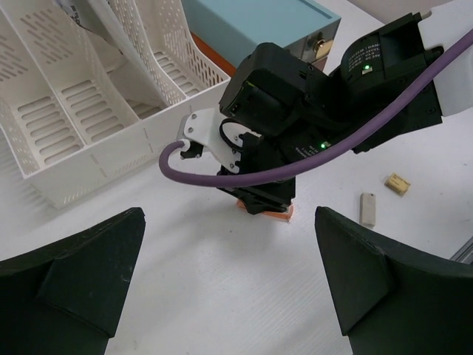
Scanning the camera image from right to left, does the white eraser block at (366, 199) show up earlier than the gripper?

yes

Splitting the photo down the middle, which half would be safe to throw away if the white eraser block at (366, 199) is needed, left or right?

left

